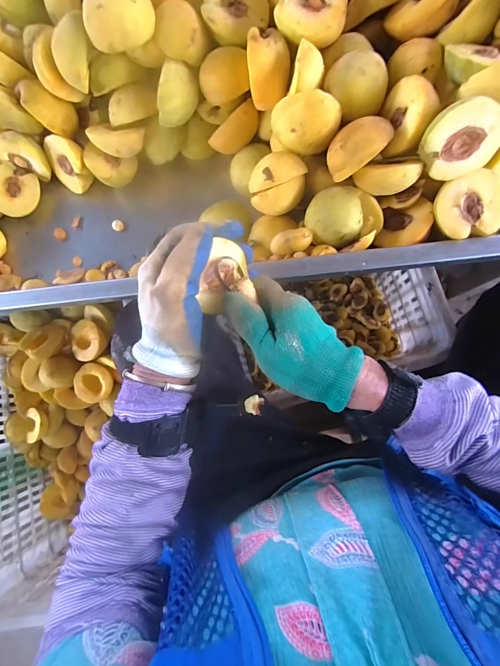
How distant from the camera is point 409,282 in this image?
56.0 cm

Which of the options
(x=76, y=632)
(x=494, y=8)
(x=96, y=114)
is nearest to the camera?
(x=76, y=632)

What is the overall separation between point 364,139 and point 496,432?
0.265 metres

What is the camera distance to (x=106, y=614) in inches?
9.03

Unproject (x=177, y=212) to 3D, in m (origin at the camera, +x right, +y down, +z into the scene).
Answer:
(-0.114, -0.188, 0.514)

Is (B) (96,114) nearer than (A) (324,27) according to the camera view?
No

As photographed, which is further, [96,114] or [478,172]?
[96,114]

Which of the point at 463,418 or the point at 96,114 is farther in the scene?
the point at 96,114

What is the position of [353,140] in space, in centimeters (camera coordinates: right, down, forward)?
(9.6, -17.8, 30.5)

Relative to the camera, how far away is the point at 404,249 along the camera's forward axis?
32.9cm

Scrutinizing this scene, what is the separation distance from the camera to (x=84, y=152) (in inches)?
16.33

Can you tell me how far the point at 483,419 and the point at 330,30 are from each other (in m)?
0.379

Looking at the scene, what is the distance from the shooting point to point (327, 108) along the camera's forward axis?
0.304 m

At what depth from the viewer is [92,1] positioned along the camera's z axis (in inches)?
12.35

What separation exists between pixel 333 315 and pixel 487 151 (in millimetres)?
406

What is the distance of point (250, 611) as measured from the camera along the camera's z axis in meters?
0.190

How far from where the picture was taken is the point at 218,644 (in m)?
0.182

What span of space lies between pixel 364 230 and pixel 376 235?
0.050 ft

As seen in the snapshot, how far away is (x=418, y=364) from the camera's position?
1.595ft

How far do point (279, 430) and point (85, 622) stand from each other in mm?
297

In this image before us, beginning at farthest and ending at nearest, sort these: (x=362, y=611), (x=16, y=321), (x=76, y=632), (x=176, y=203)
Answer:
1. (x=16, y=321)
2. (x=176, y=203)
3. (x=76, y=632)
4. (x=362, y=611)

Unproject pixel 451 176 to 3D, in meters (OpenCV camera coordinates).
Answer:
(0.190, -0.148, 0.311)

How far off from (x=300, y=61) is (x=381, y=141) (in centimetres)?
11.1
